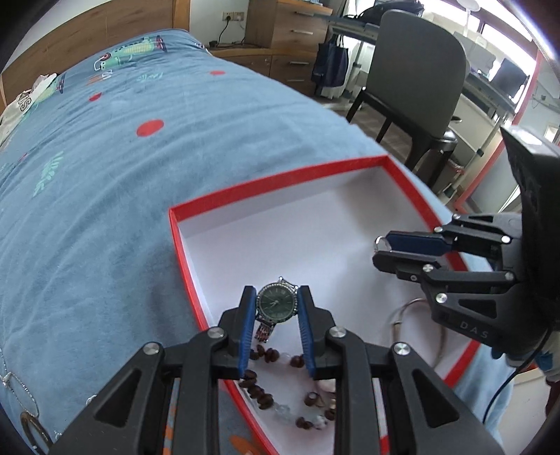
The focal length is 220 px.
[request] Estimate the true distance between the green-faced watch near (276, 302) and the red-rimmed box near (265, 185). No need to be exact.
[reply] 3 in.
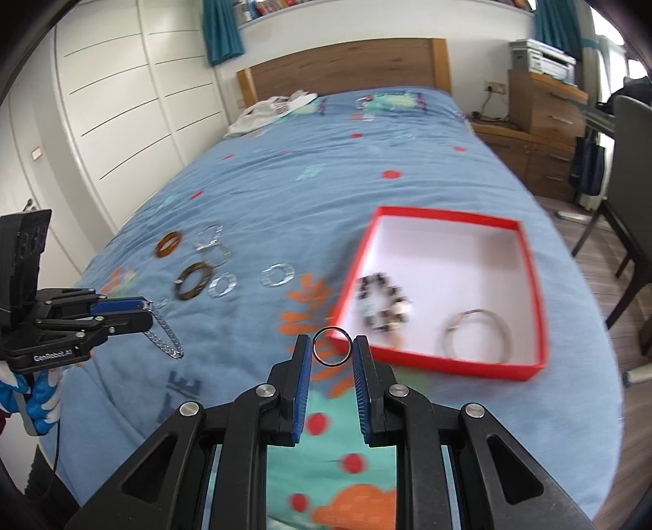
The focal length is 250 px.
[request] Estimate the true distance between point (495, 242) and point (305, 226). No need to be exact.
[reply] 12 in.
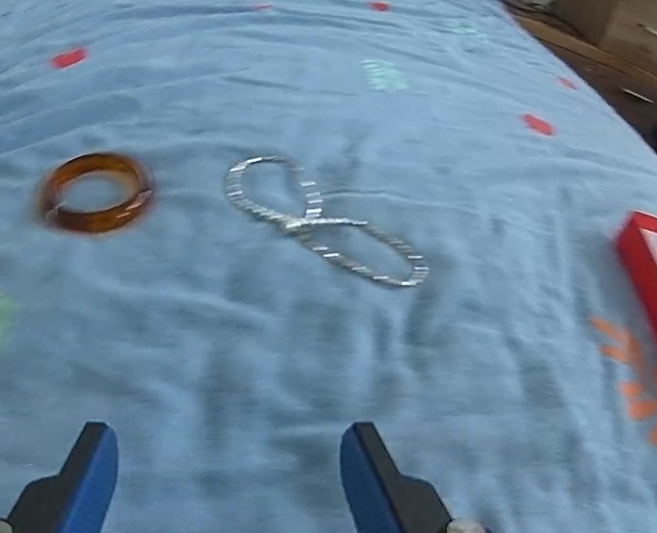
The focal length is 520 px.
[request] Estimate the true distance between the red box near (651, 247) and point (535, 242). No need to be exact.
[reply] 5 in.
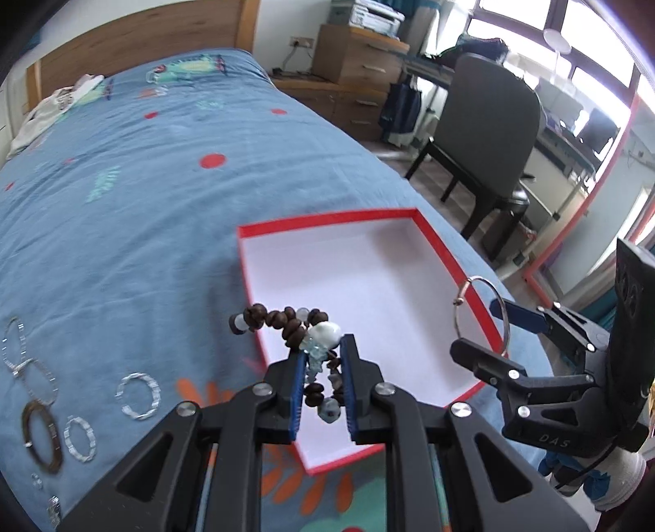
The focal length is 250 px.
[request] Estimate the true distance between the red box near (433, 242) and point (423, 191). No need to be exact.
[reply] 51 in.
